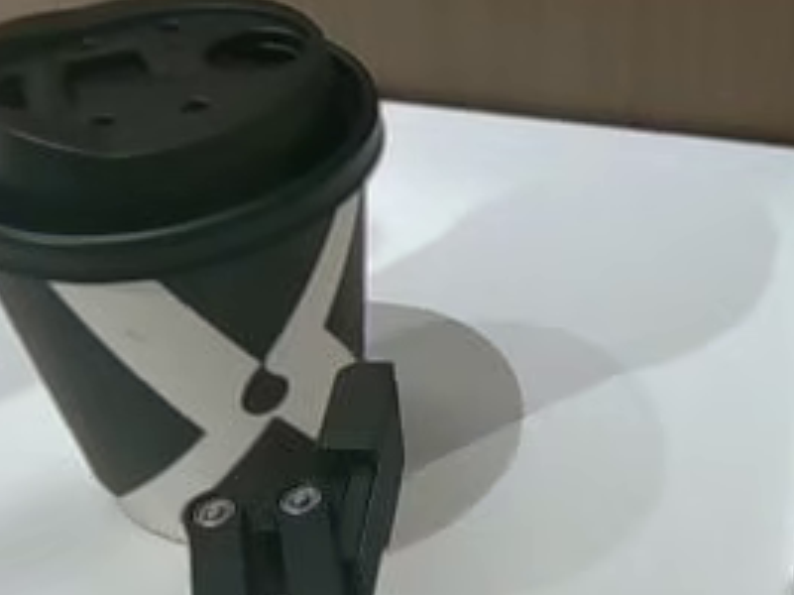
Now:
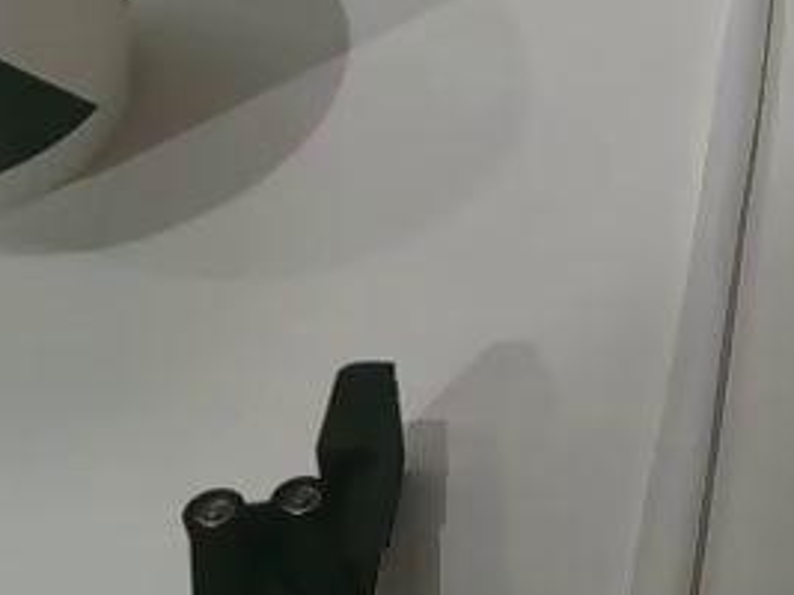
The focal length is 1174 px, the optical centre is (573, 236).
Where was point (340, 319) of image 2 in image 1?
out of view
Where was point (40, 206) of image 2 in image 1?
hidden
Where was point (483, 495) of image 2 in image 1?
out of view
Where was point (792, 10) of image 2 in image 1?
out of view
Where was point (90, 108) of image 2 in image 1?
hidden
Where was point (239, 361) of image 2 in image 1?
out of view
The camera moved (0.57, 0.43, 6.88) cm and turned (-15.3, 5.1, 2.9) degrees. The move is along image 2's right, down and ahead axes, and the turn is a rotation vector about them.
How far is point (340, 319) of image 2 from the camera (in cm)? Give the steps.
Same point in image 1: out of view, so can't triangulate
Depth ≈ 19.7 cm
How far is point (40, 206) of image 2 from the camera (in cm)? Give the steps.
Same point in image 1: hidden, so can't triangulate
Depth ≈ 21.0 cm
